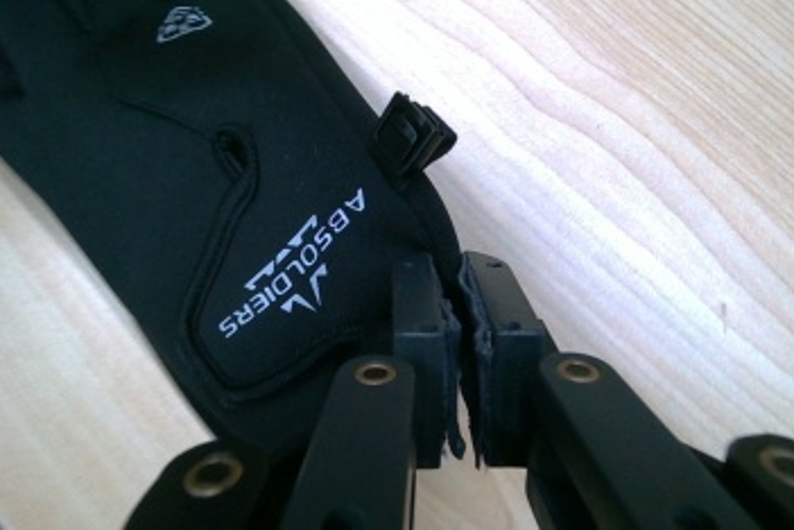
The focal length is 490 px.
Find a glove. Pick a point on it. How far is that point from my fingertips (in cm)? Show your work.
Where the fingertips would meet: at (445, 286), depth ≈ 11.2 cm
Glove: at (161, 100), depth ≈ 16.4 cm
Ahead = object depth - fingertip depth = 16.4 - 11.2 = 5.2 cm
Right of the fingertips ≈ -9.1 cm
Down from the fingertips ≈ -5.9 cm
Distance = √(ahead² + right² + down²) = √(5.2² + (-9.1)² + (-5.9)²) = 12.0 cm
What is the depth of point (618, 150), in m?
0.18
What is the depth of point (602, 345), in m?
0.16
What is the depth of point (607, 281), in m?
0.17
